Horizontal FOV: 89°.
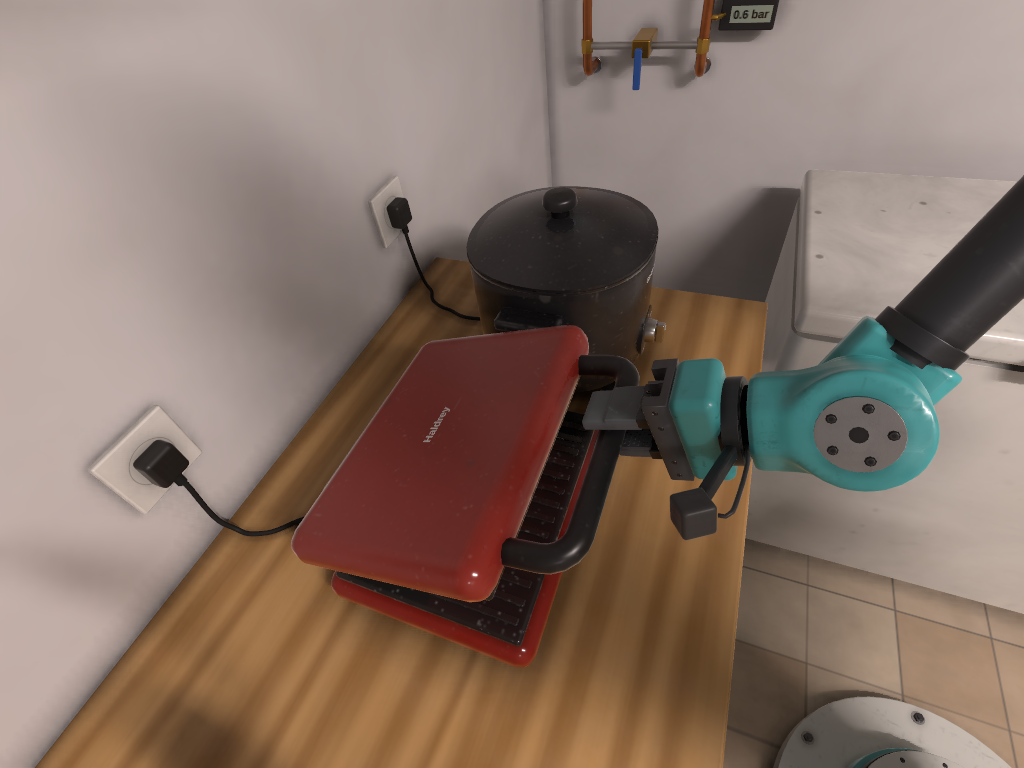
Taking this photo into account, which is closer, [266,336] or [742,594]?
[266,336]

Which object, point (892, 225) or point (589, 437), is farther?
point (892, 225)

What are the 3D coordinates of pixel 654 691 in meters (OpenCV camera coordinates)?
(0.132, 0.285, 0.482)

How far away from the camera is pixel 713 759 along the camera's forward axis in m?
0.444

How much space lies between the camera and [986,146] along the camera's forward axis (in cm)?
114.3

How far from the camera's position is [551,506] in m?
0.557

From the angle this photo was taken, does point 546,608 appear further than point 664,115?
No

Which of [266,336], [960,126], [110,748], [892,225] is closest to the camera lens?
[110,748]

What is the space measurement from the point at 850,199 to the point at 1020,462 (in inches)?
23.09

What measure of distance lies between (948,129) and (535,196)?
107.2 centimetres

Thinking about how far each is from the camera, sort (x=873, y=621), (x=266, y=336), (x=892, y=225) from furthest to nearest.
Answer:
(x=873, y=621), (x=892, y=225), (x=266, y=336)

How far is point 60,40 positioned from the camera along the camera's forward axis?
40.6 centimetres

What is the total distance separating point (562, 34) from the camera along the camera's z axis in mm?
1284

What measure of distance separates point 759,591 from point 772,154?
3.721 ft

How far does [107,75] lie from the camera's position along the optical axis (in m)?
0.440

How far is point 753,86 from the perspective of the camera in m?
1.219

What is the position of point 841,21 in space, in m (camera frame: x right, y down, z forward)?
(0.686, -0.754, 1.081)

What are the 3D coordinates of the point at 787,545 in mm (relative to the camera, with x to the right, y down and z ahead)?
(740, 434, 1396)

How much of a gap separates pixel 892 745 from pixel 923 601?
392 mm

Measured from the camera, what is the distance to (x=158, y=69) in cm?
47.6

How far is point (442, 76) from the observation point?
0.913 m

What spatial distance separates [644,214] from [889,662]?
1288 mm

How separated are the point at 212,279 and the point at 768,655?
1.432 meters
